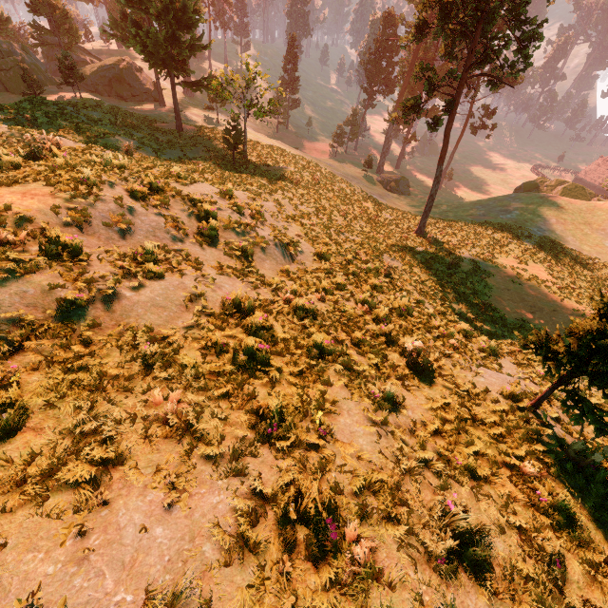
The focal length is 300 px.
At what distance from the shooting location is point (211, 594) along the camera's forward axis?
2.51 m

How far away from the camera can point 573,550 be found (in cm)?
394

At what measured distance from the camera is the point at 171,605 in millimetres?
2336

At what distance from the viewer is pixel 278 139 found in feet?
213

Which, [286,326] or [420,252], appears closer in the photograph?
[286,326]

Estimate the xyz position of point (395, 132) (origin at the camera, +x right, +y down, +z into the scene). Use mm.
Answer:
(22089, -41318, 73250)

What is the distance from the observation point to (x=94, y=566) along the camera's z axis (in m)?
2.45

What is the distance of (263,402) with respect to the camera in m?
4.48

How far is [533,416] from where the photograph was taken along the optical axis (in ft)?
20.0

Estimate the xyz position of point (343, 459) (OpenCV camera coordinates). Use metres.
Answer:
(0.52, 2.06, 4.04)

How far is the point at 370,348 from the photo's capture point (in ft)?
23.9

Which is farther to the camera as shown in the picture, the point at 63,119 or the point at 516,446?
the point at 63,119

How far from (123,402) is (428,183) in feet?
226

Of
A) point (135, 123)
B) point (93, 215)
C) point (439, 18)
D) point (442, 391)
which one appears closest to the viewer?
point (442, 391)

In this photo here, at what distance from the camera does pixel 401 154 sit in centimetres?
6569

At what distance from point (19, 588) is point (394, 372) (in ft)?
19.8

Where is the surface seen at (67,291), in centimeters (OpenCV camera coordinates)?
(-389, -21, 500)

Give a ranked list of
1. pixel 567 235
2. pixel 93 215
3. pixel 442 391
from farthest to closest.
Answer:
pixel 567 235 > pixel 93 215 > pixel 442 391

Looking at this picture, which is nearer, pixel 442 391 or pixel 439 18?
pixel 442 391

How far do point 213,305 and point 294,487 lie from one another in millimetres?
4058

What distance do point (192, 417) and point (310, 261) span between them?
8996 millimetres

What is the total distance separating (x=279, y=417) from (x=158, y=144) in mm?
25313

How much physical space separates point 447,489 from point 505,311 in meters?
16.3
